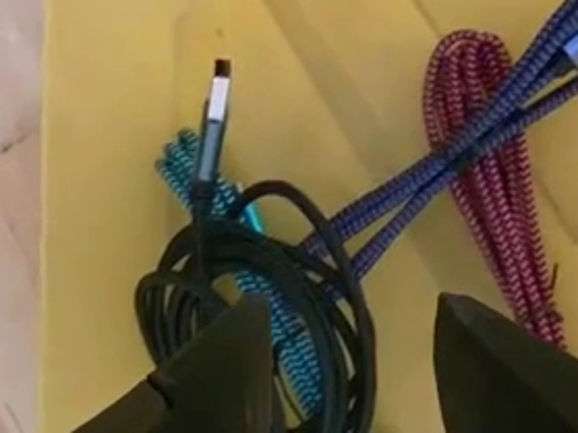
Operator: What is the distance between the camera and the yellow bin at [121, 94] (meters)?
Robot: 0.257 m
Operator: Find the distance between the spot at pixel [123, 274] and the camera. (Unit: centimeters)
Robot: 25.7 cm
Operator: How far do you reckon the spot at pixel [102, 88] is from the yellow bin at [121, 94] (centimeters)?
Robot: 0.8 cm
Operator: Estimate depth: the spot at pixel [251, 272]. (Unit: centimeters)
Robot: 21.0 cm
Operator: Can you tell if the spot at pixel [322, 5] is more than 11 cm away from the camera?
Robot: yes
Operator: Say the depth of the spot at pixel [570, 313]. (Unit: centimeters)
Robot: 21.4 cm
